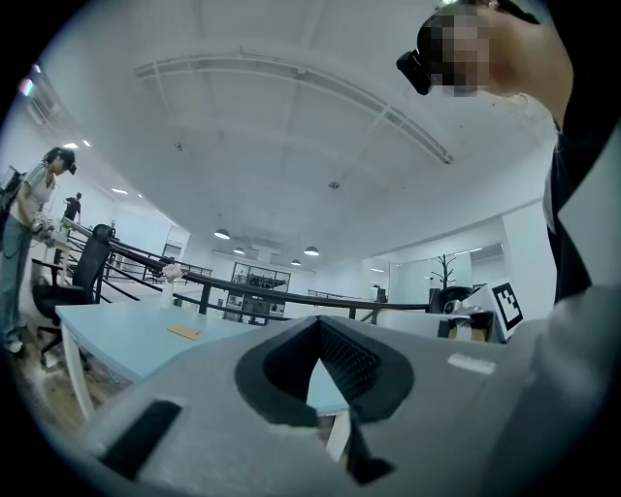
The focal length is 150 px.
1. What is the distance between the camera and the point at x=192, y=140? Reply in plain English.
About 2.43 m.
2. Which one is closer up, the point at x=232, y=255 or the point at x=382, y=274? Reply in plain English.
I'd say the point at x=382, y=274.
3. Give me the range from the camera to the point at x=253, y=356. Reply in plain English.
I'd estimate 0.06 m.
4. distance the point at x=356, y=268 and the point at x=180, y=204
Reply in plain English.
Close to 6.08 m.
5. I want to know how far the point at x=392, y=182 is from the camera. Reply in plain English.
The camera is 3.27 m from the point at x=392, y=182.
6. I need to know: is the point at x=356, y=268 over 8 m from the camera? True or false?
False
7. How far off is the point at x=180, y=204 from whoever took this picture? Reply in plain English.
Estimated at 3.46 m.
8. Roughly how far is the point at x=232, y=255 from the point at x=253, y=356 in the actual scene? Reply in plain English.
That's roughly 7.65 m.
